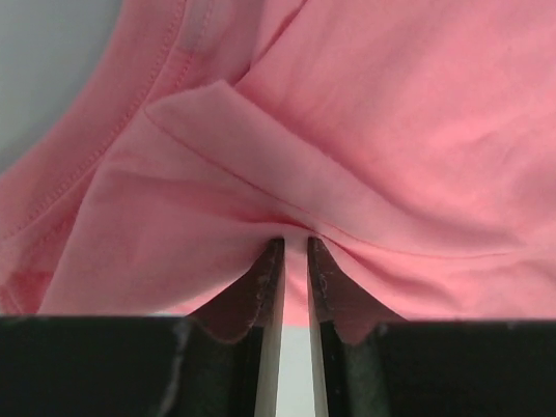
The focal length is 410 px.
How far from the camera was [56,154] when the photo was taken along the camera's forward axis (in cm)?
12.2

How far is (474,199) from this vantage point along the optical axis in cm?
16.2

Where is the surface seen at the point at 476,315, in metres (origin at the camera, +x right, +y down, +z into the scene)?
(0.100, 0.054, 0.199)

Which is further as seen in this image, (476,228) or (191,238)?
(476,228)

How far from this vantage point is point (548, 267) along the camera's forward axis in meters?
0.201

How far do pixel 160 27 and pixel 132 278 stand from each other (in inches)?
3.25

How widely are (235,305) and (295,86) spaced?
7.0 cm

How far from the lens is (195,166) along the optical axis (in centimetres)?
13.1

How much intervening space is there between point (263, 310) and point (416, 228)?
9.5cm

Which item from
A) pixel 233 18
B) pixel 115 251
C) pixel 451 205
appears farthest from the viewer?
pixel 451 205

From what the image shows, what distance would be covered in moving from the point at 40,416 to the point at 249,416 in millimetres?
41

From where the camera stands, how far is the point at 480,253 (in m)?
0.173

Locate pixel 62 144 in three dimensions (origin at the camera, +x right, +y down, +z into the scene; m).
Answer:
(-0.063, -0.019, 0.121)

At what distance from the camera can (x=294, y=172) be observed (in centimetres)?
13.5

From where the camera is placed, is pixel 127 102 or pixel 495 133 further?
pixel 495 133

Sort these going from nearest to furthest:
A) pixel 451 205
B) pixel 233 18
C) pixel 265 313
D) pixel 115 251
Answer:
1. pixel 265 313
2. pixel 233 18
3. pixel 115 251
4. pixel 451 205

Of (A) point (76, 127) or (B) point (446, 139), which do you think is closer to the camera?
(A) point (76, 127)

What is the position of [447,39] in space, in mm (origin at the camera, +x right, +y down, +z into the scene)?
(54, -54, 124)

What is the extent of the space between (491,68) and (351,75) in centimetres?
5.1

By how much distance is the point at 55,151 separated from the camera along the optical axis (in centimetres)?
12.1

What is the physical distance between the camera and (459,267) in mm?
180

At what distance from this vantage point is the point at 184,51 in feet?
0.376
